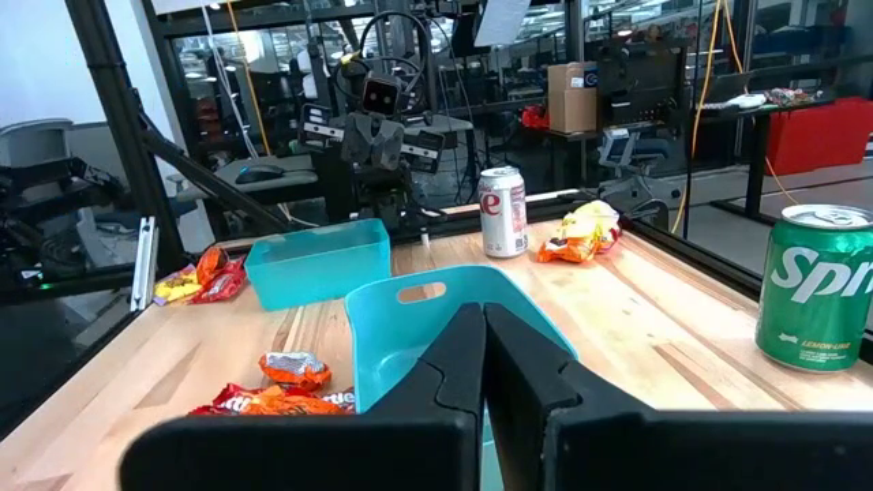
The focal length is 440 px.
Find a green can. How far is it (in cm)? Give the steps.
Location: (816, 288)
Edge pixels: (806, 368), (829, 205)
Apparent span = √((829 − 806)² + (368 − 205)²) = 165 px
Physical span ≈ 12.7 cm
Depth = focal length × physical span / apparent span = 440 × 12.7 / 165 = 33.9 cm
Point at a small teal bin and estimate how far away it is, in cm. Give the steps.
Location: (310, 265)
Edge pixels: (248, 278), (389, 250)
Apparent span = √((389 − 248)² + (278 − 250)²) = 144 px
Physical span ≈ 17.8 cm
Depth = focal length × physical span / apparent span = 440 × 17.8 / 144 = 54.4 cm
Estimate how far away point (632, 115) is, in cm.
233.5
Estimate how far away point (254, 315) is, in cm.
56.5
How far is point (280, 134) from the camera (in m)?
3.271
